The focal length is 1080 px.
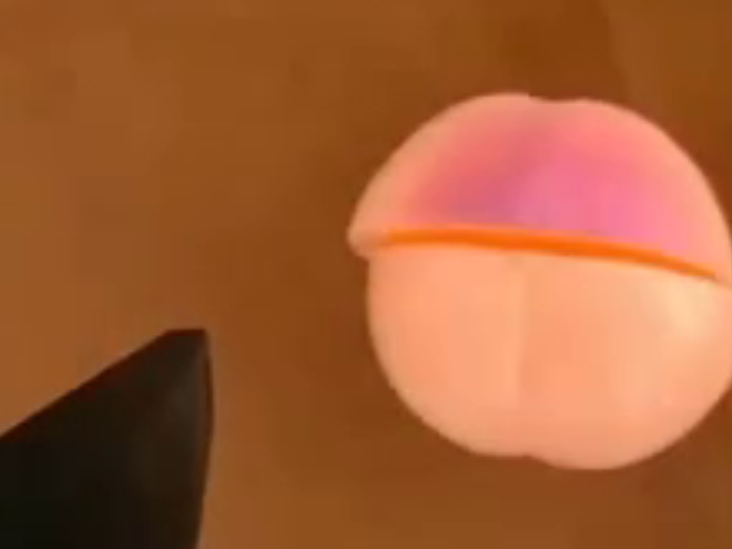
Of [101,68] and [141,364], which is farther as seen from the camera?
[101,68]

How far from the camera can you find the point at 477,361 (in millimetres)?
143

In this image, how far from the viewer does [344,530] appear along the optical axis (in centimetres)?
18.6

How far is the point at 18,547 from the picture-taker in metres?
0.066

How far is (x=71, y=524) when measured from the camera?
0.235ft

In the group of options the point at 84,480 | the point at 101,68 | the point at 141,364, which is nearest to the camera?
the point at 84,480

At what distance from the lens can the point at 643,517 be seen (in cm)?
18.1

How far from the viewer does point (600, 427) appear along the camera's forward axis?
143mm

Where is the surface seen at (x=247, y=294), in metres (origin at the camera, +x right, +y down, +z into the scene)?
(-0.019, 0.003, 0.179)

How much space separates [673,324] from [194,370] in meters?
0.065

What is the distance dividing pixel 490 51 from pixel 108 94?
6.2cm

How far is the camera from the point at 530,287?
13.5cm

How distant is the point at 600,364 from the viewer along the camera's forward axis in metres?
0.138

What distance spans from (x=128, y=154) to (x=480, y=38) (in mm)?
60

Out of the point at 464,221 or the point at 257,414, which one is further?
the point at 257,414

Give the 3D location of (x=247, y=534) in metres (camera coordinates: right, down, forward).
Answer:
(-0.020, 0.044, 0.188)

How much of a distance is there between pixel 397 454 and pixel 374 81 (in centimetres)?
6.2

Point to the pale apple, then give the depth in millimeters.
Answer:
(550, 274), 134 millimeters
